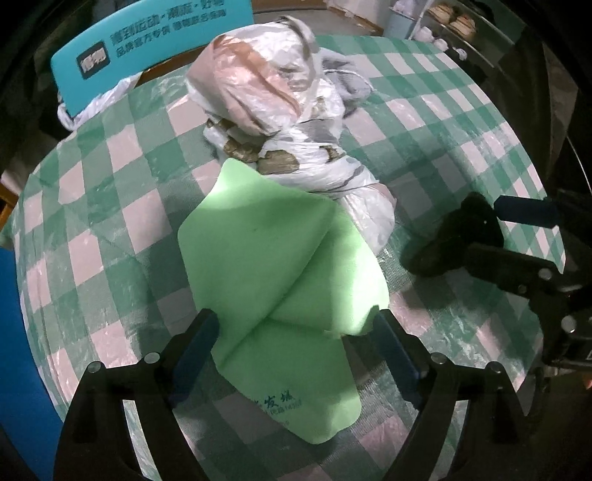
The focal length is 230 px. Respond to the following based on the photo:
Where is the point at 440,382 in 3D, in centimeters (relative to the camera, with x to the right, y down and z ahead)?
(4.8, 4.4, 5.4)

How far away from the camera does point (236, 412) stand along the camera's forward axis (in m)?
0.10

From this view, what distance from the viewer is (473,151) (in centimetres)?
17.1

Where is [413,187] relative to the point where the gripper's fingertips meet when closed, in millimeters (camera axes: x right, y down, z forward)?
(92, -82, 24)

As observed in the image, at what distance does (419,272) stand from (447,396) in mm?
98

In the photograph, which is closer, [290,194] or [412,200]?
[290,194]

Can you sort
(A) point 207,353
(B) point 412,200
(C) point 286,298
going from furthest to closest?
(B) point 412,200, (C) point 286,298, (A) point 207,353

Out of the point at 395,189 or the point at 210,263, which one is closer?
the point at 210,263

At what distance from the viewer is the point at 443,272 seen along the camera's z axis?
4.88 inches

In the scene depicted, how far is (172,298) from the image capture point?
11.5 centimetres

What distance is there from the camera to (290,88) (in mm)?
83

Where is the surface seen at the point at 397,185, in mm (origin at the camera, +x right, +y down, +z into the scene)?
(77, -47, 153)

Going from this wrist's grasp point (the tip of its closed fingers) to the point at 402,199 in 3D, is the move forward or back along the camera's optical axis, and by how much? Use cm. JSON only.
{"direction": "forward", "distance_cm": 2.0}

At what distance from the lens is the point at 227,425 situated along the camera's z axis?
99 millimetres

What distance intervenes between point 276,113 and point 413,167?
5.05 inches

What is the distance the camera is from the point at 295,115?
0.09 m

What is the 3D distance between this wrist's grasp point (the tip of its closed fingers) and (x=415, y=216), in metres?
0.11

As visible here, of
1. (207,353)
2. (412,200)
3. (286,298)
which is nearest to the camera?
(207,353)

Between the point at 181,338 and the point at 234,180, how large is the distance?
0.269ft

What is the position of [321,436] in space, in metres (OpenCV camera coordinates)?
(0.016, 0.113, 0.102)

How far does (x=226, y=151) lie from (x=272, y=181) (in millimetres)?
34

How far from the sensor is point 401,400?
0.11 meters

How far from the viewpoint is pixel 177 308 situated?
0.11 metres

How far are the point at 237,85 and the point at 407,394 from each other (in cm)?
13.9

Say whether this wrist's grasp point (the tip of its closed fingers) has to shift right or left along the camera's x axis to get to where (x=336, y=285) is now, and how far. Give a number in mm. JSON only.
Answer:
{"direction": "right", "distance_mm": 21}

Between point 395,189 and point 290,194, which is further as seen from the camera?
point 395,189

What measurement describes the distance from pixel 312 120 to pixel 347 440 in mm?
179
